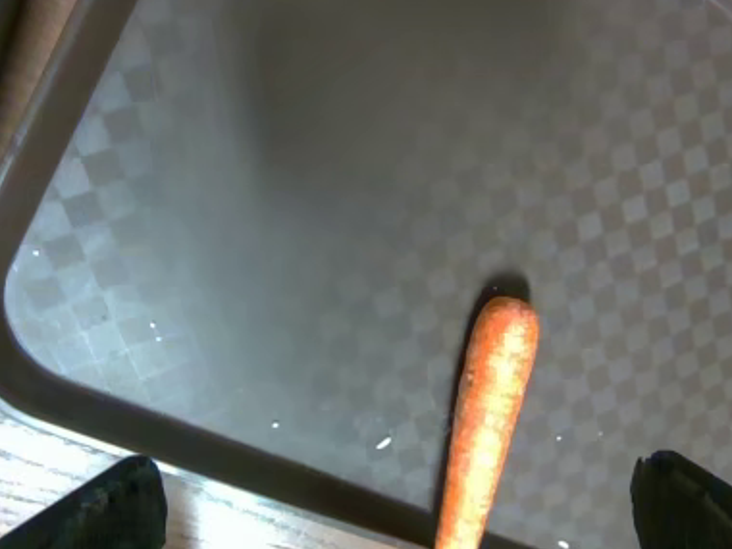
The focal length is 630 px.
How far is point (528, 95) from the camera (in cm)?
27.1
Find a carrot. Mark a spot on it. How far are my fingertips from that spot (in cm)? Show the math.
Where the fingertips would meet: at (395, 486), depth ≈ 9.5 cm
Carrot: at (501, 349), depth ≈ 26.5 cm
Forward = object depth − fingertip depth = 26.5 − 9.5 = 17.0 cm
Right of the fingertips ≈ 4.3 cm
Down from the fingertips ≈ 0.2 cm
Straight-line distance = √(forward² + right² + down²) = √(17.0² + 4.3² + 0.2²) = 17.5 cm
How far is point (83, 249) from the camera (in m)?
0.24
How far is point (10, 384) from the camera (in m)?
0.24
